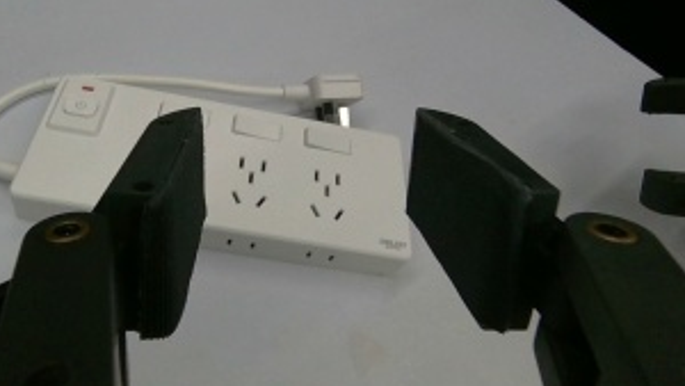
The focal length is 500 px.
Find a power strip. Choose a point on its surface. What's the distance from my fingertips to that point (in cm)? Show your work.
Where the fingertips would meet: pixel (319, 172), depth ≈ 11.2 cm
Power strip: pixel (304, 177), depth ≈ 27.6 cm
Ahead = object depth - fingertip depth = 27.6 - 11.2 = 16.4 cm
Right of the fingertips ≈ 0.8 cm
Down from the fingertips ≈ 1.2 cm
Total distance = √(ahead² + right² + down²) = √(16.4² + 0.8² + 1.2²) = 16.5 cm
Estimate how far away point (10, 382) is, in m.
0.048
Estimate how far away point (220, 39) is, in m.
0.368
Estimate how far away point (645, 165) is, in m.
0.376
